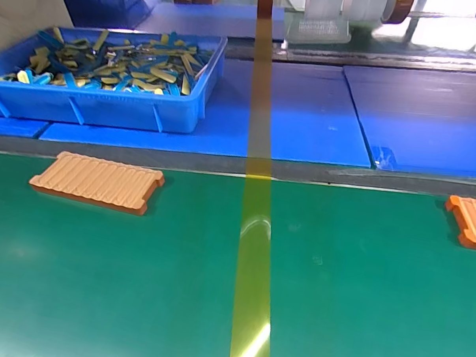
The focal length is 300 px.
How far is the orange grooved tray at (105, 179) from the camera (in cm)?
42.9
